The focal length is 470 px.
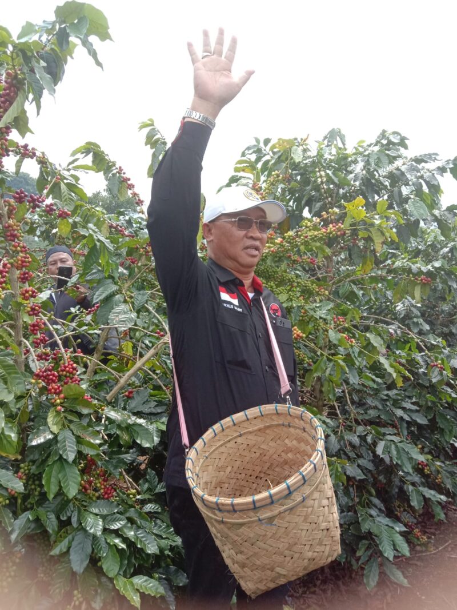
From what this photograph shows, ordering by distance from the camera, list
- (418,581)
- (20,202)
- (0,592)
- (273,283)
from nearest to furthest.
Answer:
1. (0,592)
2. (20,202)
3. (273,283)
4. (418,581)

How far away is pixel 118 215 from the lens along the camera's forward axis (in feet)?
9.86

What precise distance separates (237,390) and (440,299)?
12.5ft

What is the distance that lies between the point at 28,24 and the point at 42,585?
1.76 metres

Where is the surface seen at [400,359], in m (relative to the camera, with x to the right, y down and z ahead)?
(1.07, 0.34, 2.90)

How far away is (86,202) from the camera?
205cm

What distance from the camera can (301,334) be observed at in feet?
7.72

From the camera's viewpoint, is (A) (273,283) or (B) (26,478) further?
(A) (273,283)

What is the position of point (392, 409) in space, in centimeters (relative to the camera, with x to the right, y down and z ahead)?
(108, 69, 307)

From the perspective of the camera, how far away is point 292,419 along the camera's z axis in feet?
4.75

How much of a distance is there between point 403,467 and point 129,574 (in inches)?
64.8

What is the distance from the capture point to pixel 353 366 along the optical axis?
2.75 metres

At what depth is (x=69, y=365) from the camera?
1.62 metres

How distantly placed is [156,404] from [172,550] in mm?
591

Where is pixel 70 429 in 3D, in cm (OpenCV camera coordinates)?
(-52, 41, 153)

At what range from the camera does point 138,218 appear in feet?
9.41

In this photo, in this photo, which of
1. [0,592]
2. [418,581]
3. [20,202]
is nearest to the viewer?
[0,592]

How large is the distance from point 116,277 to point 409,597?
2.48m

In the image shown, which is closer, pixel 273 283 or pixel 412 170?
pixel 273 283

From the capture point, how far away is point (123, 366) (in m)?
2.38

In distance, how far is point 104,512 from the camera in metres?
1.55

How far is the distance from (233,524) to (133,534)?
23.4 inches

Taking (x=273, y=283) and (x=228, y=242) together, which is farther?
(x=273, y=283)
